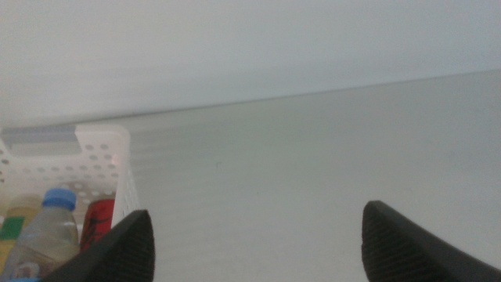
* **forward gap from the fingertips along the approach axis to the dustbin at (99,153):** 253 mm.
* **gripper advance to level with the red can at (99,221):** 239 mm.
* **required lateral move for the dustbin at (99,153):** Left.
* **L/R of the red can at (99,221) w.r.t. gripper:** Left.
